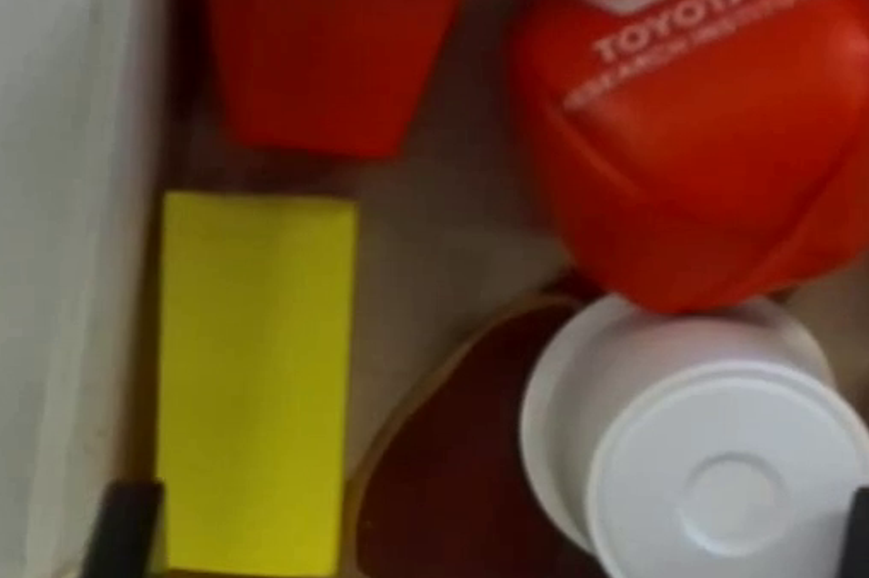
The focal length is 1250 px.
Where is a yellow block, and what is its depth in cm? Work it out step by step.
Position in the image: (257, 250)
Edges: (244, 574), (260, 198)
Span in the image = √((260 − 244)² + (574 − 198)²) = 376 px
Actual span ≈ 5.8 cm
Distance = focal length × actual span / span in the image = 1250 × 5.8 / 376 = 19.3 cm
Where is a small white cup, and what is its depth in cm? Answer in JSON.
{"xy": [698, 452], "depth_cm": 16.0}
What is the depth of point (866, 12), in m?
0.159
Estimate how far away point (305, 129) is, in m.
0.181
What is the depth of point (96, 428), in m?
0.179
